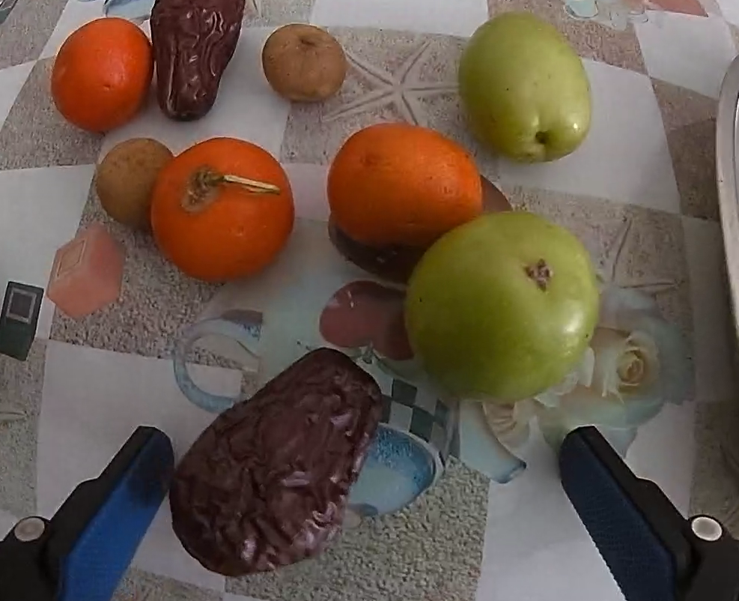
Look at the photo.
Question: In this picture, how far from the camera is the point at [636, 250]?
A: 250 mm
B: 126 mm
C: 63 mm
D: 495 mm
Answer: B

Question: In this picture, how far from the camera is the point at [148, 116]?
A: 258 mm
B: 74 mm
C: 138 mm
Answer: C

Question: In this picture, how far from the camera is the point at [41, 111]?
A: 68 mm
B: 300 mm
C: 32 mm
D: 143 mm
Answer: D

